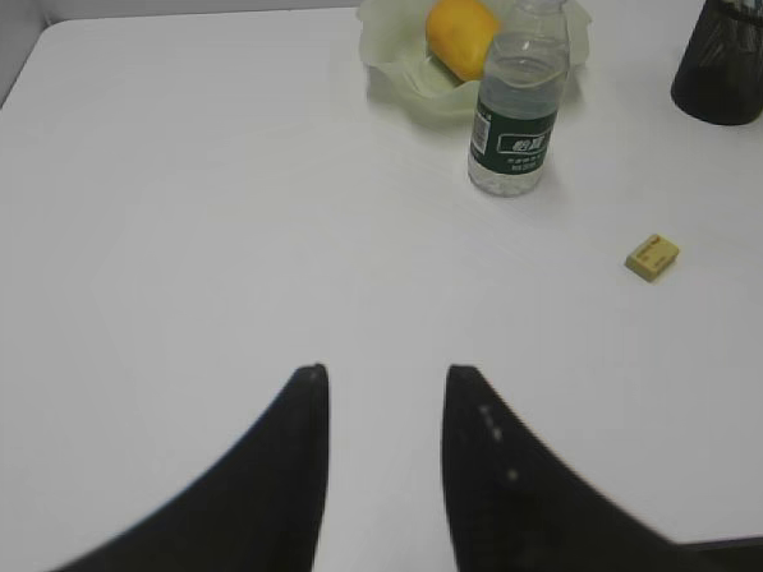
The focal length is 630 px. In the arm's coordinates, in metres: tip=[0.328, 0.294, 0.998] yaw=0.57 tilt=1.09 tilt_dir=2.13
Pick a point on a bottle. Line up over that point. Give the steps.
Bottle: at (528, 55)
Where the gripper would land: below the image
Offset right in the image ≈ 0.100 m
Offset up in the image ≈ 0.313 m
Image right, in the arm's axes = (cos(yaw), sin(yaw)) = (cos(0.57), sin(0.57)) = (0.842, 0.540)
Image up, in the arm's axes = (-sin(yaw), cos(yaw)) = (-0.540, 0.842)
Move = offset right · image right + offset up · image up = 0.100 · (0.842, 0.540) + 0.313 · (-0.540, 0.842) = (-0.085, 0.318) m
Goal = tip + move = (0.328, 0.294) + (-0.085, 0.318) = (0.243, 0.612) m
Length of the move = √((-0.085)² + 0.318²) = 0.329 m
Lined up before moving (within 0.02 m)? 0.329 ≥ 0.02, so no
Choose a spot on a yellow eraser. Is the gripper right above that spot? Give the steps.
Yellow eraser: at (656, 253)
Where the gripper would land: below the image
Offset right in the image ≈ 0.196 m
Offset up in the image ≈ 0.234 m
Image right, in the arm's axes = (cos(yaw), sin(yaw)) = (cos(0.57), sin(0.57)) = (0.842, 0.540)
Image up, in the arm's axes = (-sin(yaw), cos(yaw)) = (-0.540, 0.842)
Move = offset right · image right + offset up · image up = 0.196 · (0.842, 0.540) + 0.234 · (-0.540, 0.842) = (0.039, 0.303) m
Goal = tip + move = (0.328, 0.294) + (0.039, 0.303) = (0.367, 0.597) m
Length of the move = √(0.039² + 0.303²) = 0.305 m
Lined up (within 0.02 m)? 0.305 ≥ 0.02, so no
